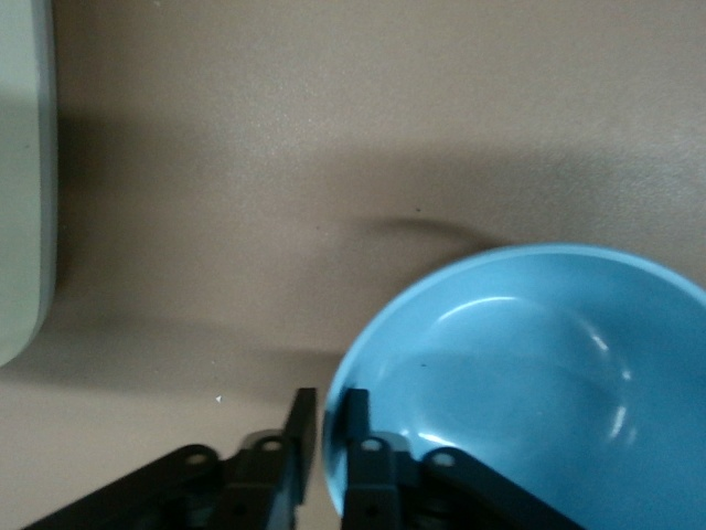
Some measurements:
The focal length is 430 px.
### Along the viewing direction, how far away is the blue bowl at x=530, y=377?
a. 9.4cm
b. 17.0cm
b

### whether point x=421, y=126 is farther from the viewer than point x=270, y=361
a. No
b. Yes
a

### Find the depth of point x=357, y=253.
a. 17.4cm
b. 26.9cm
a

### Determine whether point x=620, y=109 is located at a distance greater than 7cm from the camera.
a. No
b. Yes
b

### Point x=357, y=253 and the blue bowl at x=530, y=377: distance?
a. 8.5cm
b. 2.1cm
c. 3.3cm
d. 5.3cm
a

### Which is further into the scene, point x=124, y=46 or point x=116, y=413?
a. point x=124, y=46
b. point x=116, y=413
b

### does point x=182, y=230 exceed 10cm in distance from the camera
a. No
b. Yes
b

